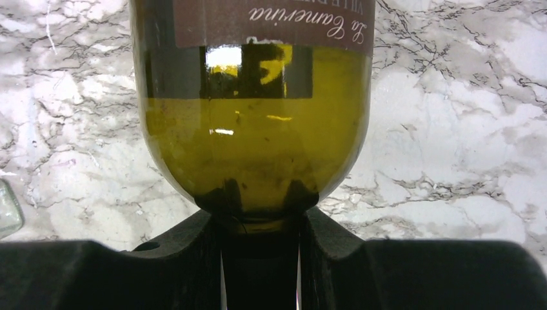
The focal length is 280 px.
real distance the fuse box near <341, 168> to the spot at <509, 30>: No fuse box visible
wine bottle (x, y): <258, 148>
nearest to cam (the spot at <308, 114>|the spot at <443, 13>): The spot at <308, 114>
